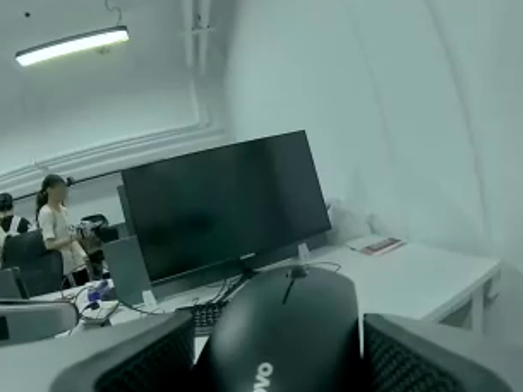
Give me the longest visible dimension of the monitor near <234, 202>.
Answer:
58.9 cm.
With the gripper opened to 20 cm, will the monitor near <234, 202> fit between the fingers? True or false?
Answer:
False.
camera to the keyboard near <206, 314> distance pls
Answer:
61.9 cm.
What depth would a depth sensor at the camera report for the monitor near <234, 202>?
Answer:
77.1 cm.
